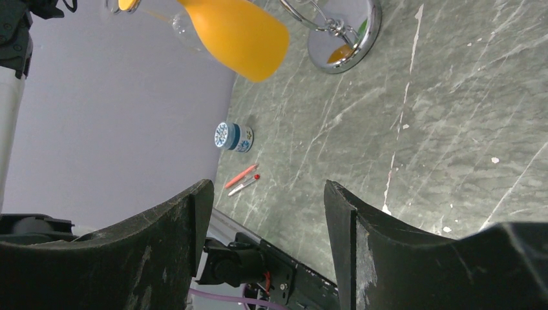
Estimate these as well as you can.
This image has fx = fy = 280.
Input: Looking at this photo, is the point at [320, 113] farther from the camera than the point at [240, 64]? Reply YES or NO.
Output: YES
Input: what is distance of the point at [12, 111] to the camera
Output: Somewhere near 302 mm.
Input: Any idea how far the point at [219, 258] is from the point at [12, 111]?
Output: About 343 mm.
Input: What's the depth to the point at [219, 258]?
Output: Estimated at 480 mm.
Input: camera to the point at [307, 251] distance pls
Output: 492 mm from the camera.
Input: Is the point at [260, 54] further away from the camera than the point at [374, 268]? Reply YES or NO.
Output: YES
